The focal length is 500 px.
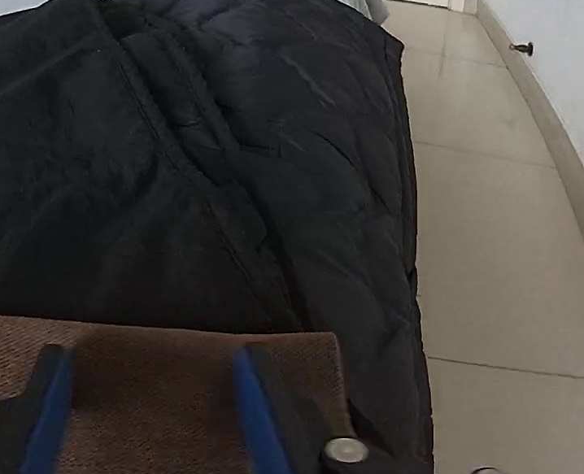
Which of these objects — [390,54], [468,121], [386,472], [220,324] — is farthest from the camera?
[468,121]

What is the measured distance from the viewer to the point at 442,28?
1.839 metres

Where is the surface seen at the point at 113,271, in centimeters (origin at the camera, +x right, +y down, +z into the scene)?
(-5.9, 1.2, 16.0)

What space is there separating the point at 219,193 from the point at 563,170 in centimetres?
118.9

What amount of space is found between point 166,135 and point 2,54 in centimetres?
16.5

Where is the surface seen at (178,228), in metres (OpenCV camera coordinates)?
(-0.040, -0.003, 0.176)

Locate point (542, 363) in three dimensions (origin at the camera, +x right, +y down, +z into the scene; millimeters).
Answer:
(422, 198, 731)

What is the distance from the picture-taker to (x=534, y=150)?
1.208m

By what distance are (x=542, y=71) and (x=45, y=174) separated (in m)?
1.487

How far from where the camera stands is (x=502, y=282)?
856mm

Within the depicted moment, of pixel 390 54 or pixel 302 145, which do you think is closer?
pixel 302 145

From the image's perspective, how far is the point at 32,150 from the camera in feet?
0.648

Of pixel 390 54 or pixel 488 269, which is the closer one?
pixel 390 54

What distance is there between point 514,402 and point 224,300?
0.671 meters

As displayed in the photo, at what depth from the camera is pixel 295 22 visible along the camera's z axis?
37.4 cm

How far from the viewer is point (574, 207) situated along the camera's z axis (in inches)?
41.24

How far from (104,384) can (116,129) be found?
131 mm

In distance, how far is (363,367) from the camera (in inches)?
8.29

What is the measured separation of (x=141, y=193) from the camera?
18.5 centimetres

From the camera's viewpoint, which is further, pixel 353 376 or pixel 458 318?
pixel 458 318

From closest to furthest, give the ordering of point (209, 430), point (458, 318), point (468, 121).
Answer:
point (209, 430) < point (458, 318) < point (468, 121)

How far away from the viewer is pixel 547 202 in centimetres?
104.6

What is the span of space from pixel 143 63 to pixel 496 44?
6.023 ft
